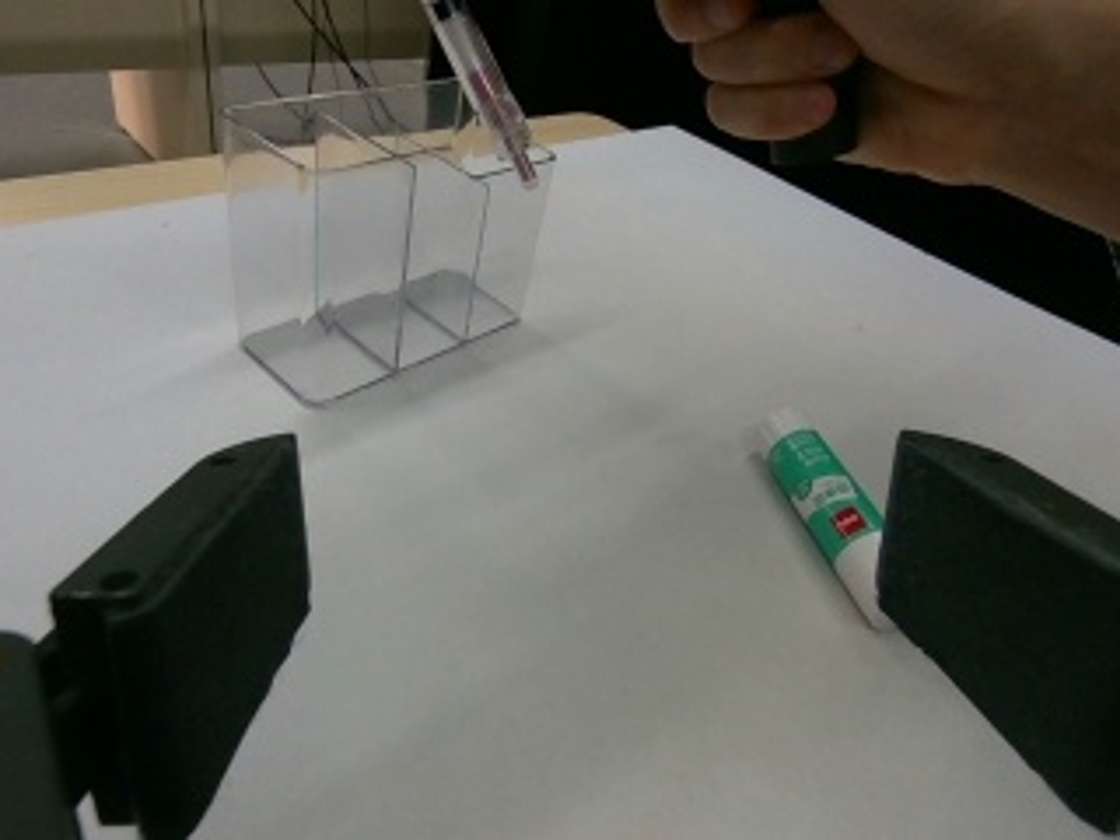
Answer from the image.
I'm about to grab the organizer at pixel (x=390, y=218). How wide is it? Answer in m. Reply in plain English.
The organizer at pixel (x=390, y=218) has a width of 0.133 metres.
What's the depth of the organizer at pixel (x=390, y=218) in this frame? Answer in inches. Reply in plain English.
From where the picture was taken, the organizer at pixel (x=390, y=218) is about 11.0 inches away.
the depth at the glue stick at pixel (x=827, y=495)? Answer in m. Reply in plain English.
The glue stick at pixel (x=827, y=495) lies at roughly 0.289 metres from the camera.
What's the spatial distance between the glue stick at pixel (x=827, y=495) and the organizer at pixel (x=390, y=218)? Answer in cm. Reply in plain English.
Measured point to point, the glue stick at pixel (x=827, y=495) and the organizer at pixel (x=390, y=218) are 19.4 centimetres apart.
